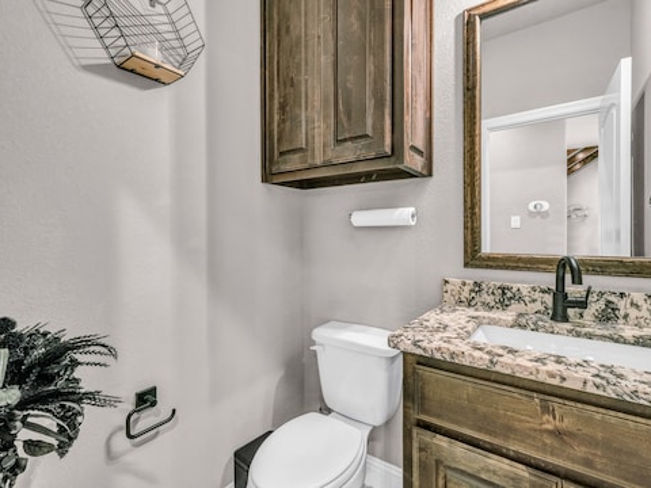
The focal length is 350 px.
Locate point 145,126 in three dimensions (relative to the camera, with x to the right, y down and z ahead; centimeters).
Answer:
(-62, -40, 119)

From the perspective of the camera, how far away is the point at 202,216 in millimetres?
1372

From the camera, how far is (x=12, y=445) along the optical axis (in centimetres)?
68

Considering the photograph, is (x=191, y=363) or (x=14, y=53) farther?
(x=191, y=363)

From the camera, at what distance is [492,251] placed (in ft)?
4.43

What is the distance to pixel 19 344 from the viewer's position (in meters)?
0.70

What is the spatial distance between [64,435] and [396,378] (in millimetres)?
1111

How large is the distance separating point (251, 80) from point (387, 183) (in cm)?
76

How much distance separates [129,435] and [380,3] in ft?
5.55

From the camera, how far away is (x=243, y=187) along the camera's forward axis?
5.02 feet

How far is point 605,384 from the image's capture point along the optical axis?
711mm

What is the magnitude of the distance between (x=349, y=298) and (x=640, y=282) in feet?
3.48

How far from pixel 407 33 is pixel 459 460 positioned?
1.34 meters

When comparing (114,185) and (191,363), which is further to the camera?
(191,363)

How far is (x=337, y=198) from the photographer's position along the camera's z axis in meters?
1.72

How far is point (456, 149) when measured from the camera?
141 cm

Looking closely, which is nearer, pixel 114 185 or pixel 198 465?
pixel 114 185

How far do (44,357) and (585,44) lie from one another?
178 cm

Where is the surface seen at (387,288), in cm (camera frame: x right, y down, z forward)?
(28, 20, 159)

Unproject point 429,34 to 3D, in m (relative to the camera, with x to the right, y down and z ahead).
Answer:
(0.42, -0.85, 1.43)

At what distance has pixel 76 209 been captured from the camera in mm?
1024
